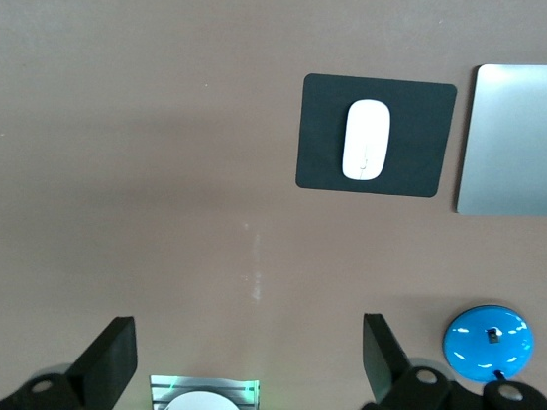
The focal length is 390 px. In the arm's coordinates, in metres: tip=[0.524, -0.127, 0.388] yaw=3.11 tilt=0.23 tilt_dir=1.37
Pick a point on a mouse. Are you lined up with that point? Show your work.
Mouse: pixel (368, 125)
Where the gripper would land: (278, 132)
Error right in the picture ~ 0.122 m
Error up in the picture ~ 0.010 m
Picture right, in the arm's axes = (cos(yaw), sin(yaw)) = (cos(3.11), sin(3.11)) = (-1.000, 0.032)
Picture up, in the arm's axes = (-sin(yaw), cos(yaw)) = (-0.032, -1.000)
Move = error right * picture right + error up * picture up = 0.122 * (-1.000, 0.032) + 0.010 * (-0.032, -1.000) = (-0.122, -0.006) m
Target = tip + move = (0.524, -0.127) + (-0.122, -0.006) = (0.402, -0.133) m
Length of the move = sqrt((-0.122)**2 + (-0.006)**2) = 0.122 m
Lined up (within 0.02 m)? 0.122 >= 0.02, so no
